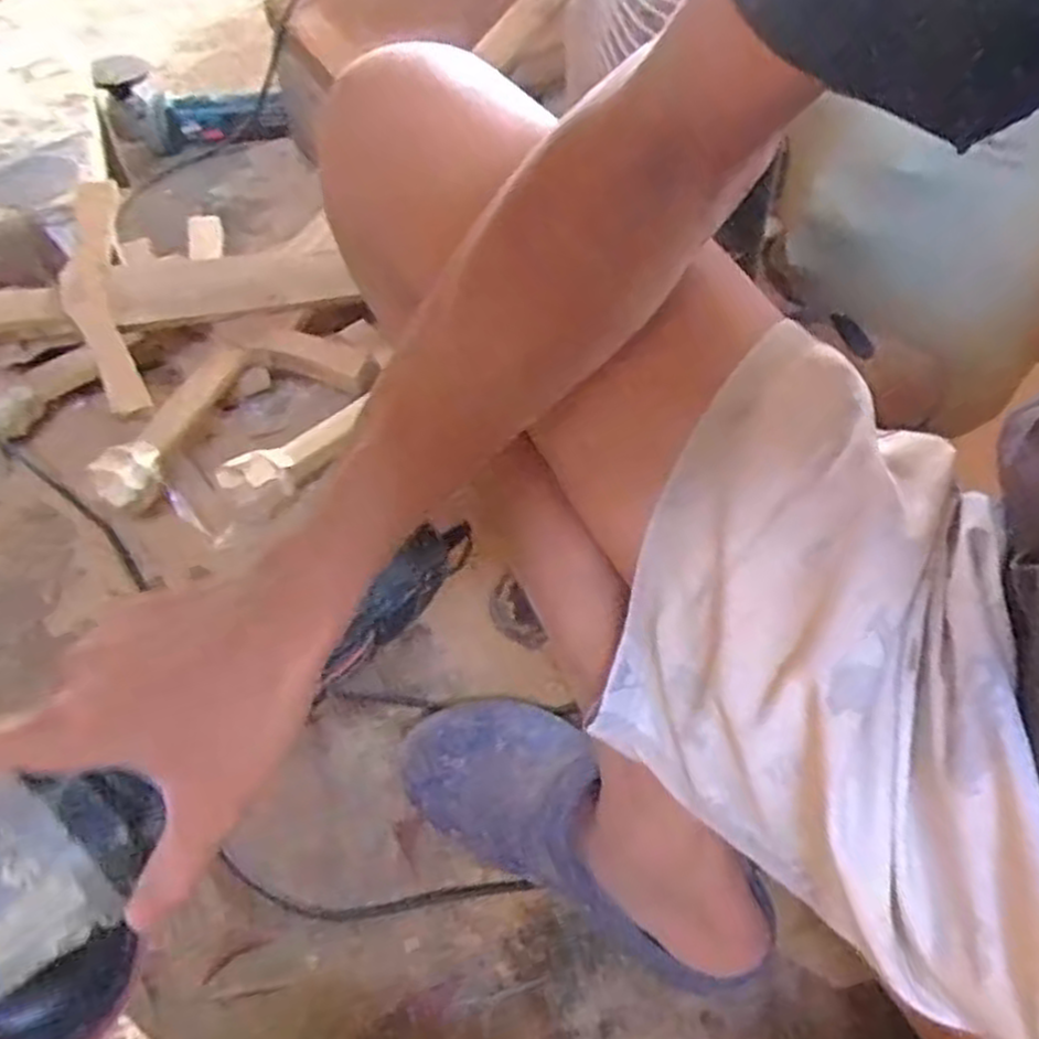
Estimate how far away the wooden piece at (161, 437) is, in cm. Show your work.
Endpoints: (100, 499), (248, 359)
True span ≈ 17.4 cm
Span in pixels = √((248 − 100)² + (499 − 359)²) = 204 px
Focal length ≈ 850 px
Depth = focal length × true span / span in pixels = 850 × 17.4 / 204 = 72.5 cm
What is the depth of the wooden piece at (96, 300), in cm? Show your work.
Endpoints: (83, 183), (119, 415)
True span ≈ 21.4 cm
Span in pixels = √((119 − 83)² + (415 − 183)²) = 235 px
Depth = focal length × true span / span in pixels = 850 × 21.4 / 235 = 77.4 cm
